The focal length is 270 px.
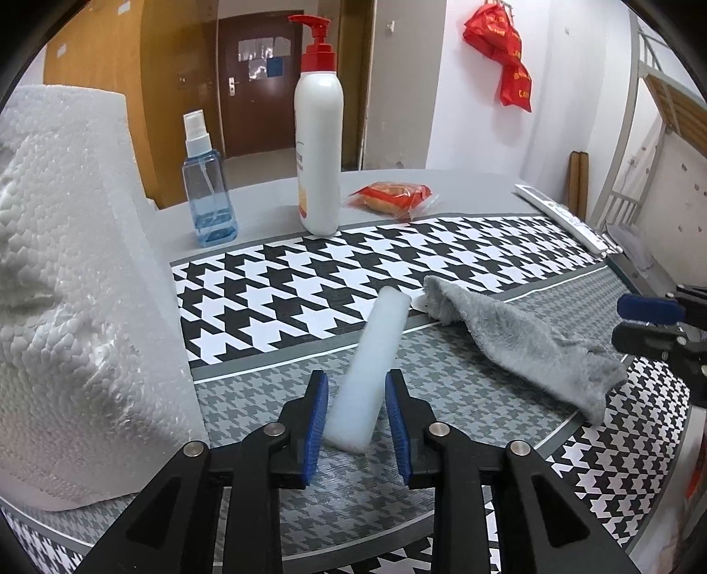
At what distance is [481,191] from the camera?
361 mm

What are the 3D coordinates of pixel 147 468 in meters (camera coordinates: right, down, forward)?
(-0.085, 0.066, 0.071)

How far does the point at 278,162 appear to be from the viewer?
2.664 m

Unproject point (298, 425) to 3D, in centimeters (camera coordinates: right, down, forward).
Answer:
(-1.9, 3.9, 8.2)

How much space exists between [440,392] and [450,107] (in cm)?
134.8

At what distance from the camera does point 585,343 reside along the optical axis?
16.0 cm

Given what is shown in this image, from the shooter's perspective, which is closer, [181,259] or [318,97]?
[318,97]

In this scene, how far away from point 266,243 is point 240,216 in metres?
0.073

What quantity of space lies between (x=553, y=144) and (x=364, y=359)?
2094 millimetres

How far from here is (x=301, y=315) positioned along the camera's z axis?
0.581ft

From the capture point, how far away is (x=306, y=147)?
181mm

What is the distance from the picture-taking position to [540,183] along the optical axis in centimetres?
147.2

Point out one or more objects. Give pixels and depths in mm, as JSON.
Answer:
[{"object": "white translucent foam bar", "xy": [376, 367], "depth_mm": 142}]

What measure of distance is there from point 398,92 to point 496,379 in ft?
5.292

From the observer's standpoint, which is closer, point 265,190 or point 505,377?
point 505,377

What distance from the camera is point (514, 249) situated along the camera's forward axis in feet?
0.832

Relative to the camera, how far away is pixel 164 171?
0.953m

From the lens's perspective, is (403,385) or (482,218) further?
(482,218)
